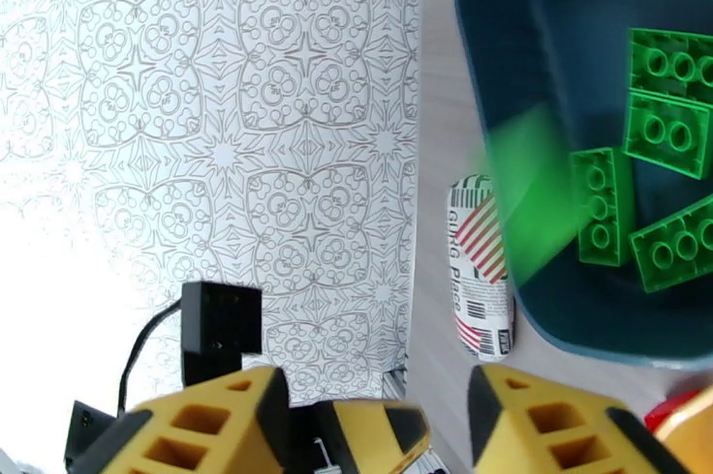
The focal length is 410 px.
Question: Looking from the teal tray @ <495, 3> in the image, is the blurred green brick @ <527, 194> up or down?
Answer: down

Question: Is your hand currently to the right of the teal tray @ <495, 3>?
Answer: no

Question: Determine whether the blurred green brick @ <527, 194> must be displaced right or left in the image frame to align with the gripper.
Answer: left

